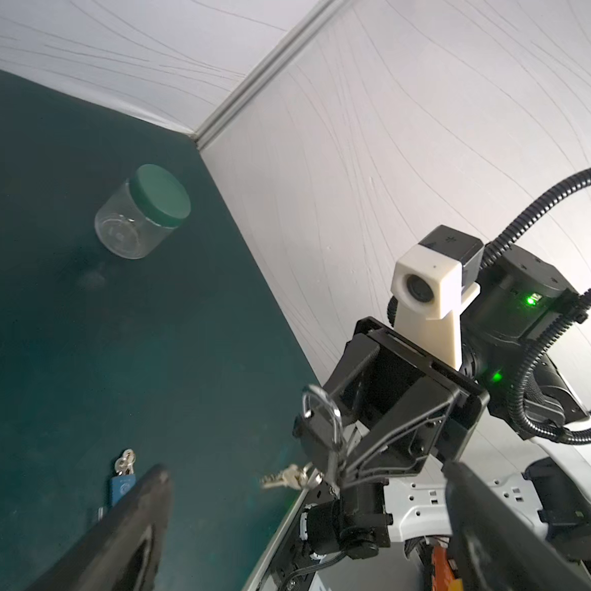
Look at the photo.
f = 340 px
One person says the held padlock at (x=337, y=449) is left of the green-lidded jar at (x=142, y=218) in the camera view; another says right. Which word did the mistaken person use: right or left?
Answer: Left
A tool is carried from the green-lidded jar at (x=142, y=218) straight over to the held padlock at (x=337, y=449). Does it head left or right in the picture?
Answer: Right
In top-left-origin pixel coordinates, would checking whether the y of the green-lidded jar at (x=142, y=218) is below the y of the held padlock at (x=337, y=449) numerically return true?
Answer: Yes
